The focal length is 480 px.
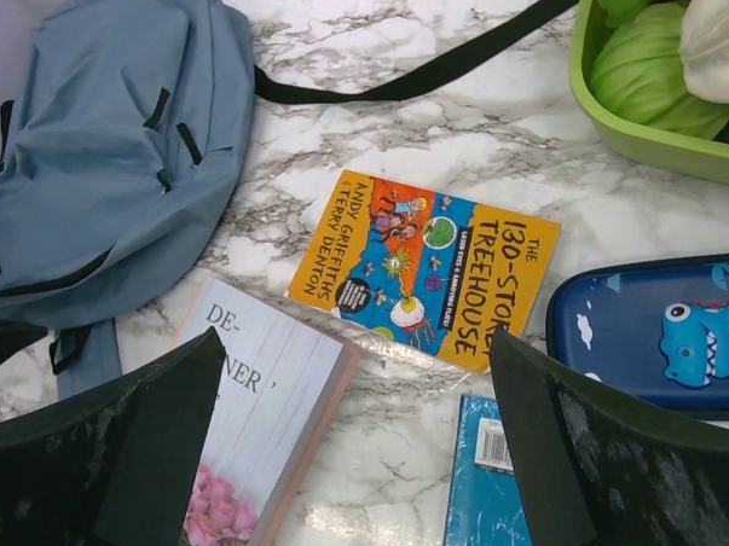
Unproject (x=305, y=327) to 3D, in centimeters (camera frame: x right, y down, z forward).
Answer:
(-4.8, 4.5, 38.5)

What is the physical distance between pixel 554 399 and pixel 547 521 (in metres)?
0.03

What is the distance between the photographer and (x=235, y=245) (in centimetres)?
48.7

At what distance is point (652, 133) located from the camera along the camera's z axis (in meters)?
0.29

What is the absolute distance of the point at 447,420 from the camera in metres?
0.37

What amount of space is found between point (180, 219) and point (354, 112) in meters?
0.20

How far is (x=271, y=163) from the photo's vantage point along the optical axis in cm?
49.9

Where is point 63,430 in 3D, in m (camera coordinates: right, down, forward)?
(-0.049, 0.026, 0.077)

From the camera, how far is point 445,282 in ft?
1.23

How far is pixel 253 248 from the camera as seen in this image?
47.9cm

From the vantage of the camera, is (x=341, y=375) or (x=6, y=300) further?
(x=6, y=300)

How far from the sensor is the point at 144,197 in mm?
518

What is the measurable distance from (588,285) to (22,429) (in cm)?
32.3

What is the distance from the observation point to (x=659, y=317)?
30.0 cm

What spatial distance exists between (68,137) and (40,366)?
0.858 ft

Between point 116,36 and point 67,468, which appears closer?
point 67,468

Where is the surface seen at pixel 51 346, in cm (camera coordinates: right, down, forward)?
(-33.8, 7.9, 51.2)

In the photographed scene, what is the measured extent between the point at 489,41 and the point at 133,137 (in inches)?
14.57

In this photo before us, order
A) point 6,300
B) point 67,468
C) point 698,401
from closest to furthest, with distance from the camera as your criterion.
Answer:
point 67,468
point 698,401
point 6,300

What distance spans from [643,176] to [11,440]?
41.3cm

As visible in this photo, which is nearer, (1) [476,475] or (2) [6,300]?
(1) [476,475]

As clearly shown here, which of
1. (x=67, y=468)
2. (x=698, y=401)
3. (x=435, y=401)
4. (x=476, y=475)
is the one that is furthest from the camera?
(x=435, y=401)

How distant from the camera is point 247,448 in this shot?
37.2 cm
